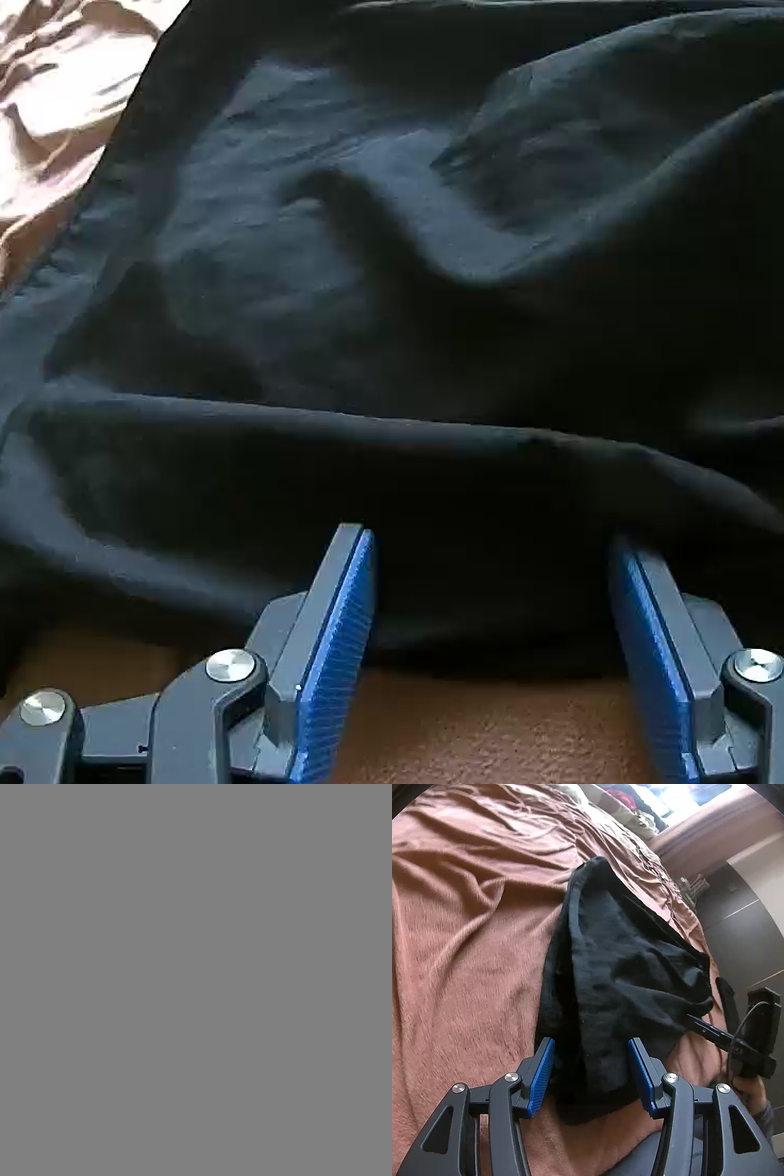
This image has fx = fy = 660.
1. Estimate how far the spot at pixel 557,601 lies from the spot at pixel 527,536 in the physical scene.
0.5 inches
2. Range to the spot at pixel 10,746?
2.6 inches
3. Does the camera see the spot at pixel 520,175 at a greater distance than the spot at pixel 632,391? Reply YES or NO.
YES
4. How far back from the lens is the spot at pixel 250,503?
5.1 inches
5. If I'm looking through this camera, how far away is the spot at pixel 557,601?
4.4 inches
